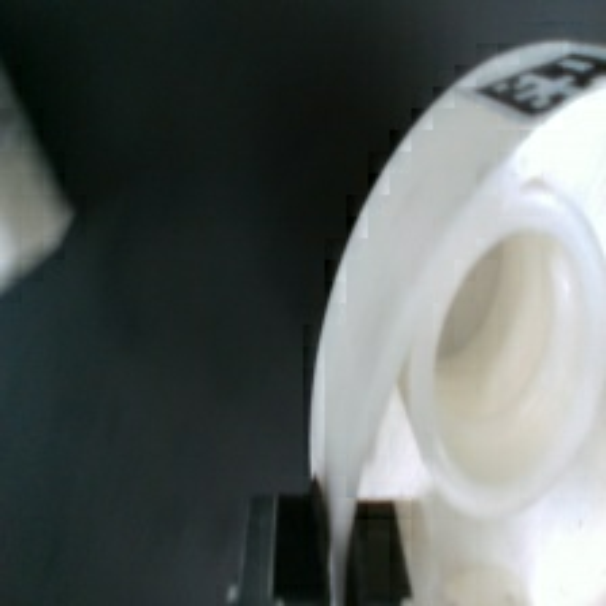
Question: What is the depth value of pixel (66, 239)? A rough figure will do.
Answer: Somewhere near 14 centimeters.

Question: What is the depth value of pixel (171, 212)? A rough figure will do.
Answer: Somewhere near 14 centimeters.

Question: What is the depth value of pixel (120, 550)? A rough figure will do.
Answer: Somewhere near 16 centimeters.

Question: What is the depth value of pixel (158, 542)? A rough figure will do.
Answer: Somewhere near 16 centimeters.

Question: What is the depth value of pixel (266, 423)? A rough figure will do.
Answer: Somewhere near 16 centimeters.

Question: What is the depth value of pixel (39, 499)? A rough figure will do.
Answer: Somewhere near 15 centimeters.

